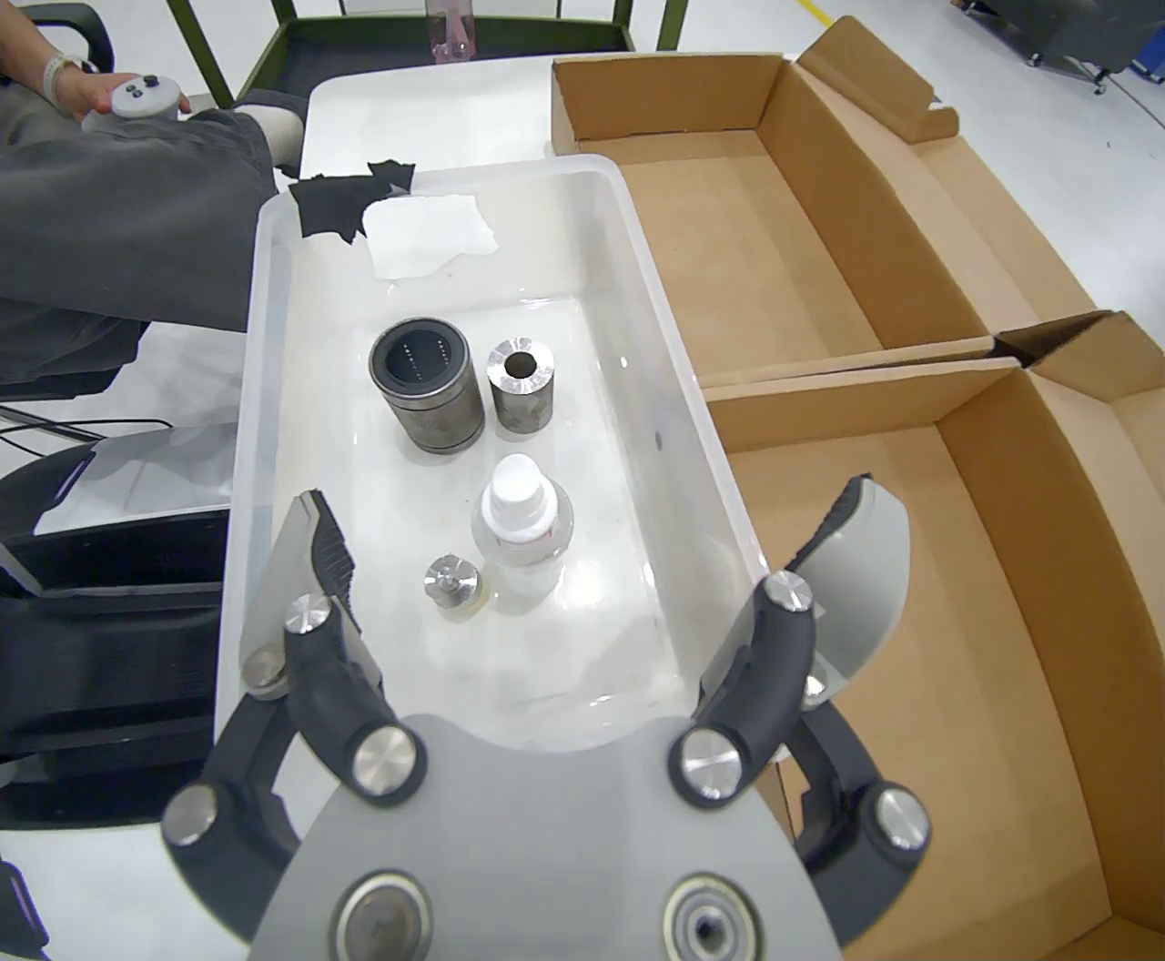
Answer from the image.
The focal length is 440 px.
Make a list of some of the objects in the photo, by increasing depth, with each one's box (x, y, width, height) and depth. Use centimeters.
small metal knob: [351, 725, 67, 72]; 5.5 cm
small metal knob: [679, 727, 64, 74]; 5.5 cm
small metal knob: [161, 784, 57, 63]; 5.9 cm
small metal knob: [876, 787, 54, 64]; 6.2 cm
small metal knob: [764, 570, 49, 42]; 8.3 cm
small metal knob: [423, 554, 59, 56]; 20.2 cm
black tape: [289, 160, 126, 83]; 23.3 cm
white plastic bin: [217, 156, 549, 593]; 25.0 cm
metal cylinder: [486, 337, 69, 97]; 25.8 cm
metal cylinder: [370, 318, 114, 136]; 25.9 cm
white paper piece: [364, 195, 134, 85]; 26.2 cm
cardboard box: [552, 18, 613, 940]; 34.3 cm
pink bottle: [426, 0, 50, 64]; 65.0 cm

